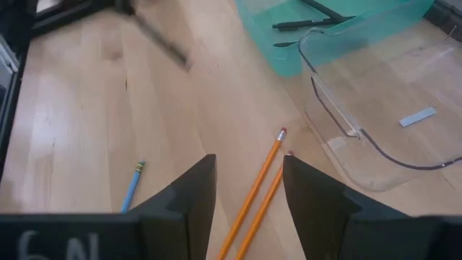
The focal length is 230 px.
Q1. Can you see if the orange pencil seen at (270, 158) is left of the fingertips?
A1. No.

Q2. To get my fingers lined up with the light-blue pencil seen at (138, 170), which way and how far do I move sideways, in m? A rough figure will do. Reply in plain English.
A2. Lining my fingers up with the light-blue pencil seen at (138, 170) takes a sideways move of 0.14 metres left.

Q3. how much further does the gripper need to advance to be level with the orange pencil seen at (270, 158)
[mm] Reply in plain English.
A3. The fingertips would draw level with the orange pencil seen at (270, 158) after a forward move of 165 millimetres.

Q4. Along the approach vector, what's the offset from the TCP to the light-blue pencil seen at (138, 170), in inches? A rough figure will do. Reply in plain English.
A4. Along where the gripper points, the separation between its tips and the light-blue pencil seen at (138, 170) is 7 inches.

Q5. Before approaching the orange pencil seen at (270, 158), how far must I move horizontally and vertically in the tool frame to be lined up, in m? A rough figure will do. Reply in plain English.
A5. Aligning the claw with the orange pencil seen at (270, 158) in the tool frame takes 0.04 metres right and 0.08 metres down.

